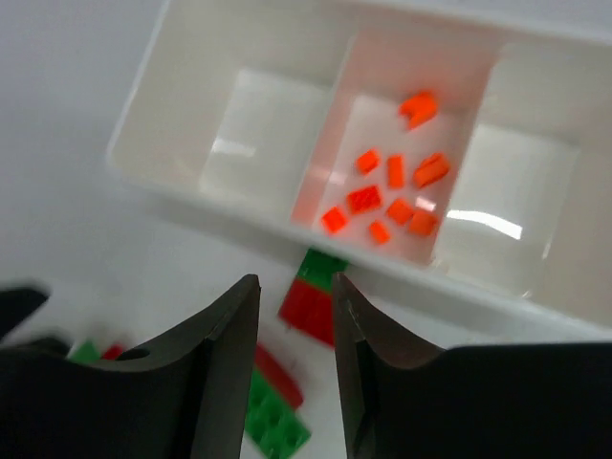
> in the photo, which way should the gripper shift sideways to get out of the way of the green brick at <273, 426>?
Right
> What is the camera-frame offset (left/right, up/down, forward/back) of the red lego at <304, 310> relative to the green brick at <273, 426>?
0.8 inches right, 2.7 inches up and 1.0 inches forward
